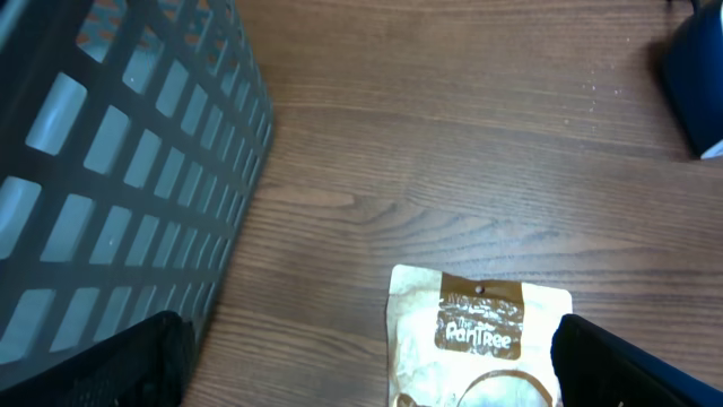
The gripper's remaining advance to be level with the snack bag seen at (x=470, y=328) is 16.6 cm.
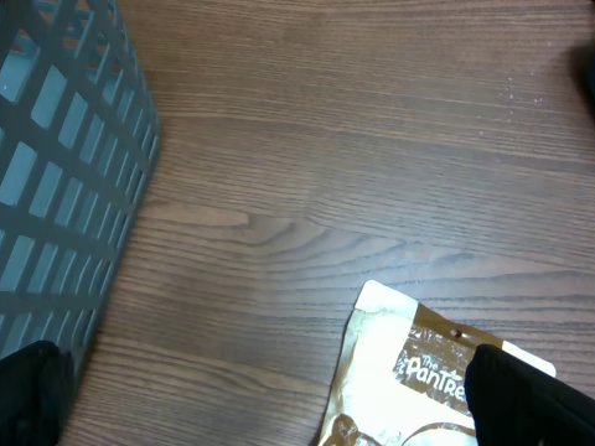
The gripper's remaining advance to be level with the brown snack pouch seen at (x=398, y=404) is 14.2 cm.
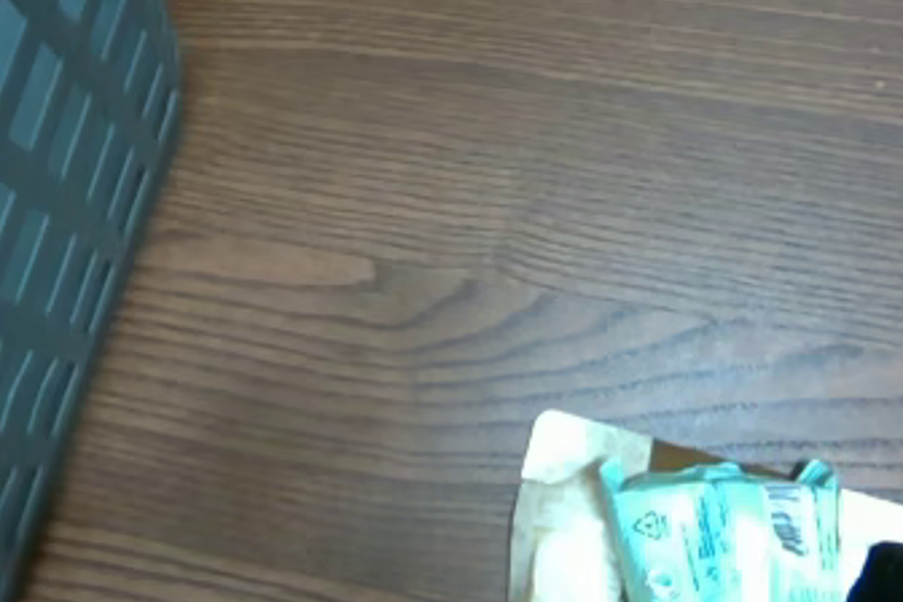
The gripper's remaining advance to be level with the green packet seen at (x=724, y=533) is 14.9 cm.
